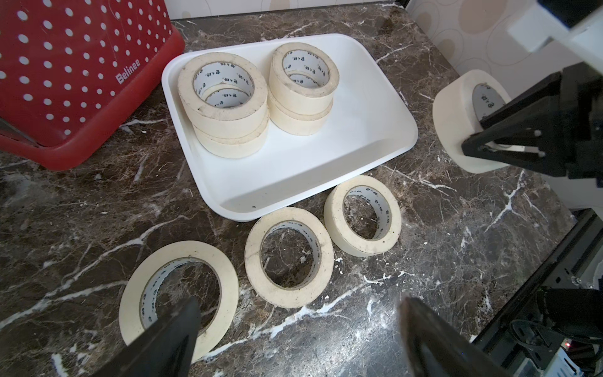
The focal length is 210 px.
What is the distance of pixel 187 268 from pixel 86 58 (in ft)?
0.824

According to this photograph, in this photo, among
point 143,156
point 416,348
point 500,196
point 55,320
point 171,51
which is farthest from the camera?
point 500,196

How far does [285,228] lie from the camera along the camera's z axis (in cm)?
31.6

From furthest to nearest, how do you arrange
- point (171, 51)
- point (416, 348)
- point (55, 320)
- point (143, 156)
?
point (171, 51) > point (143, 156) > point (55, 320) > point (416, 348)

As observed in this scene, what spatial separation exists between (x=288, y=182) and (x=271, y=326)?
0.616 ft

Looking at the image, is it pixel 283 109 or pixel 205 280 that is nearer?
pixel 205 280

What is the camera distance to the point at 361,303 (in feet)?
0.994

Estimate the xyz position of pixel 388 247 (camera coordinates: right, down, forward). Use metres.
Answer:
(0.127, 0.080, 0.303)

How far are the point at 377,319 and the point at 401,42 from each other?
623 mm

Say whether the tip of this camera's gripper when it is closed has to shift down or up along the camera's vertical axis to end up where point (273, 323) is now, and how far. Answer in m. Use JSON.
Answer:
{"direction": "down", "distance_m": 0.111}

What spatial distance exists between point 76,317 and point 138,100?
0.264 meters

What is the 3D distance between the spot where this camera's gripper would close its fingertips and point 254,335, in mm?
211

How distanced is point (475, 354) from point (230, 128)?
0.287m

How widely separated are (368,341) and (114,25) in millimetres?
490

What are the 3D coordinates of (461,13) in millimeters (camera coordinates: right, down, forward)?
(447, -452, 580)

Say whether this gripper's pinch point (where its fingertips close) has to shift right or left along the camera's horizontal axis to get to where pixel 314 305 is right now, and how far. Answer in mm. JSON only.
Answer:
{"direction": "right", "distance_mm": 21}

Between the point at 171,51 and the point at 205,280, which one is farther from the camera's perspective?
the point at 171,51

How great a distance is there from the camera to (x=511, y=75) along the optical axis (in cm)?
53.7

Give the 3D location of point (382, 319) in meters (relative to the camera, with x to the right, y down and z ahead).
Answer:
(0.118, 0.176, 0.301)

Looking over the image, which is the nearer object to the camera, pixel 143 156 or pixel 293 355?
pixel 293 355

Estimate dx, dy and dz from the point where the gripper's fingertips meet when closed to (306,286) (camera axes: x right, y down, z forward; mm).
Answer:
(9, 63, 164)

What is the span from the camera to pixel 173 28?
353 millimetres

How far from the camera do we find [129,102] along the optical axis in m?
0.298

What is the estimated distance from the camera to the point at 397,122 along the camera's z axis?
0.379 m

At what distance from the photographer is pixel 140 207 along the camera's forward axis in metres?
0.282

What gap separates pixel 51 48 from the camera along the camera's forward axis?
0.203 meters

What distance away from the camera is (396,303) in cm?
31.5
